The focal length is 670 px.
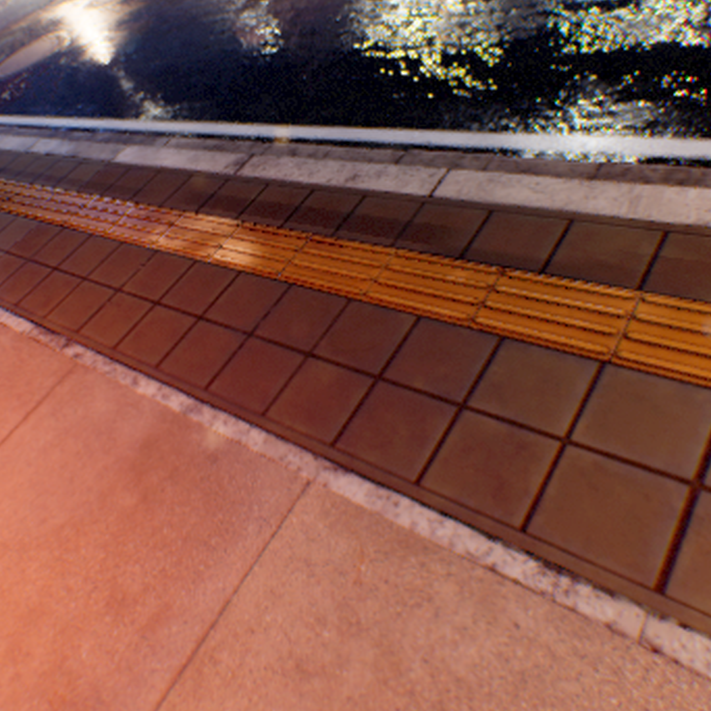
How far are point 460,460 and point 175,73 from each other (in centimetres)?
541

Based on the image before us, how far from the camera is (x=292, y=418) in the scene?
260 centimetres

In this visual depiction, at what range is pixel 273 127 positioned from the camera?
4707 millimetres

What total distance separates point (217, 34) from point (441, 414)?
18.9 feet

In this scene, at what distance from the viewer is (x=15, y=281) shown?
13.0ft

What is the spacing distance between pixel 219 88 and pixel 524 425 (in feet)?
14.7

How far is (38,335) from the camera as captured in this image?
347 centimetres

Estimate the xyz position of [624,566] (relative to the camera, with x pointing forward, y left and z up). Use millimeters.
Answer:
(1968, -682, -532)

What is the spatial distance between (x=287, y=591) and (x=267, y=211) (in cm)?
211

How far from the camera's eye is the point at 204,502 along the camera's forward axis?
2.46 m

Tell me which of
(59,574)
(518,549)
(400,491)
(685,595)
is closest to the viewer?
(685,595)

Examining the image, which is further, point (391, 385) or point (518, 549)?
point (391, 385)

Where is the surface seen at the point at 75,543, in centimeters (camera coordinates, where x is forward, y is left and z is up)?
(250, 106, -70)

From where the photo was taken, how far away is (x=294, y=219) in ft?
11.4

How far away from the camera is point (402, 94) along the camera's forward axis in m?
4.44

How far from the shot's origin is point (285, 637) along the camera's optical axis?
2.08 m

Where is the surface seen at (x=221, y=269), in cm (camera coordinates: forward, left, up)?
(337, 71, 45)

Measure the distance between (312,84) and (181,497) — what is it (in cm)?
365

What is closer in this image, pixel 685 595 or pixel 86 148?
pixel 685 595

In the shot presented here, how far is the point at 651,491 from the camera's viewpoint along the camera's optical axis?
207cm

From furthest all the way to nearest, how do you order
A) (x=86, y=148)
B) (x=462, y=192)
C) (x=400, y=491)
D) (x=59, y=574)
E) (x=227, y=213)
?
(x=86, y=148) → (x=227, y=213) → (x=462, y=192) → (x=59, y=574) → (x=400, y=491)

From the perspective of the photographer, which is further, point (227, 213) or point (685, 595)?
point (227, 213)

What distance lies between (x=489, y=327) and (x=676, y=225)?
31.8 inches
